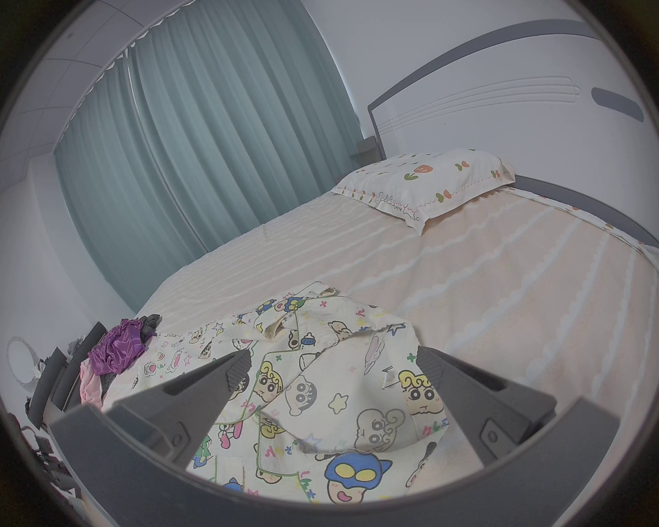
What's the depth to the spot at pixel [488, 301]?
about 6.6 in

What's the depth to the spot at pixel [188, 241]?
about 53.2 in

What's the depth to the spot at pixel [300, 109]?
about 43.0 in

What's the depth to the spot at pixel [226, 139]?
about 41.9 in

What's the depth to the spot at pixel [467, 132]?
about 16.5 in

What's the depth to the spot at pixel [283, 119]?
about 43.0 in

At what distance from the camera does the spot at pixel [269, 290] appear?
about 15.3 in

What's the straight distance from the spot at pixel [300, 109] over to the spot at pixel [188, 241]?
about 57.8 in

